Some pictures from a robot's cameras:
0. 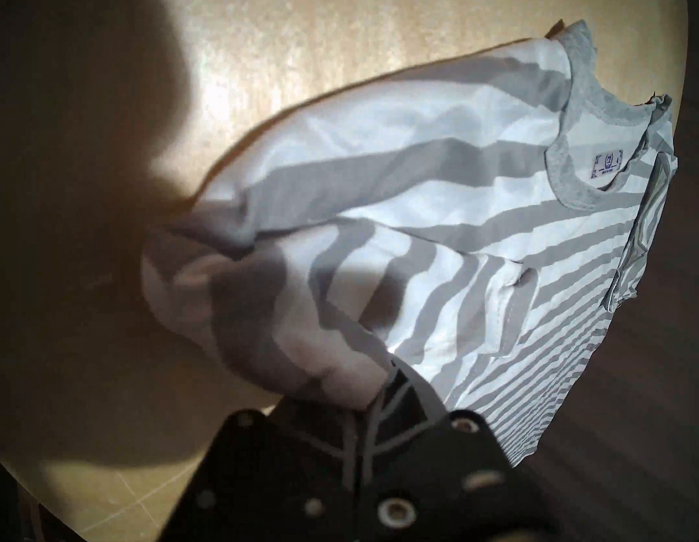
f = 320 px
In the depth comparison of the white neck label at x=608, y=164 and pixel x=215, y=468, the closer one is pixel x=215, y=468.
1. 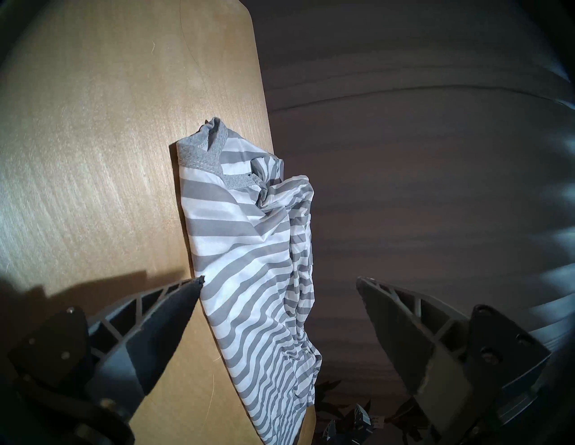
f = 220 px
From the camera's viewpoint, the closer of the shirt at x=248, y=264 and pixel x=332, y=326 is the shirt at x=248, y=264.
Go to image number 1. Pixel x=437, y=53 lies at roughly 63.3 centimeters from the camera.
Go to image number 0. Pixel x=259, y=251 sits 6.7 centimeters from the camera.
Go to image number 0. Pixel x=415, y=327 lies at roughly 12.0 centimeters from the camera.
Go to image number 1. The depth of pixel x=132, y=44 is 12.2 centimeters.
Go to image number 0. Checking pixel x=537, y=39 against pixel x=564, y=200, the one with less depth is pixel x=537, y=39.
